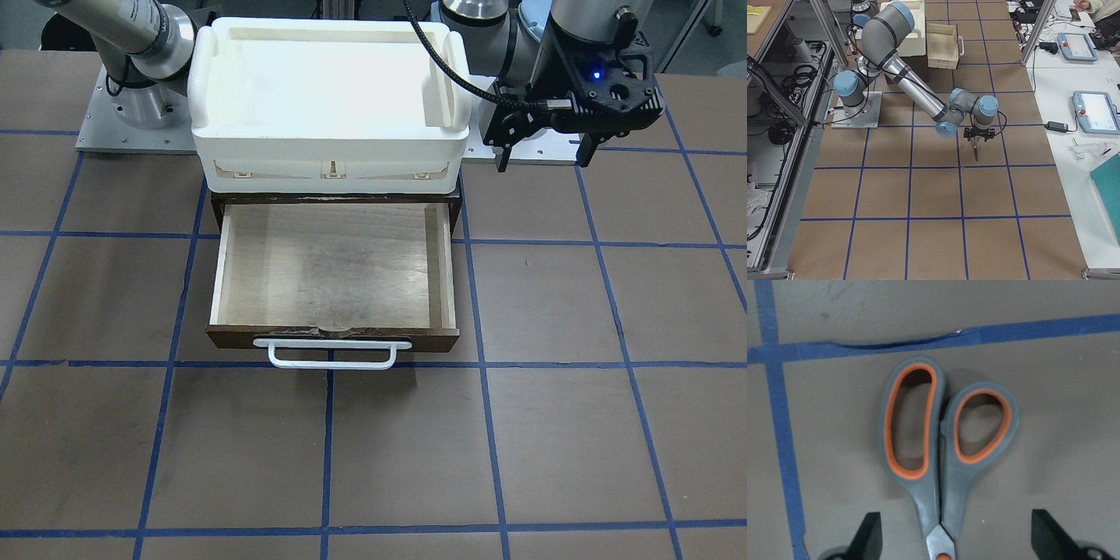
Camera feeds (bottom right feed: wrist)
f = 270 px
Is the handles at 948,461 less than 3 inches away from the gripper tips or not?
Yes
